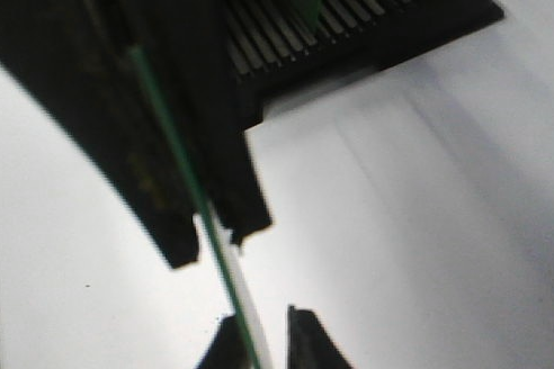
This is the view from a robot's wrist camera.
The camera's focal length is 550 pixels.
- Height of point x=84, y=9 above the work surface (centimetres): 23.9
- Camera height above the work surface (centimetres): 27.8
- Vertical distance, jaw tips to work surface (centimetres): 16.4
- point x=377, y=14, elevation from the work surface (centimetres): 3.6
